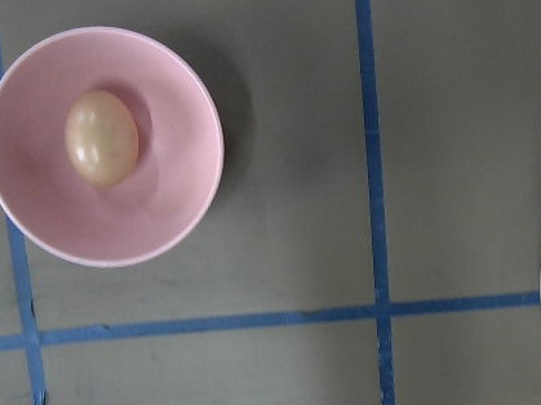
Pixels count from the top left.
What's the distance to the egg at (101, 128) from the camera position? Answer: Approx. 36.7 centimetres
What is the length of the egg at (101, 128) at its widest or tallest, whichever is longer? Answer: Approx. 6.0 centimetres
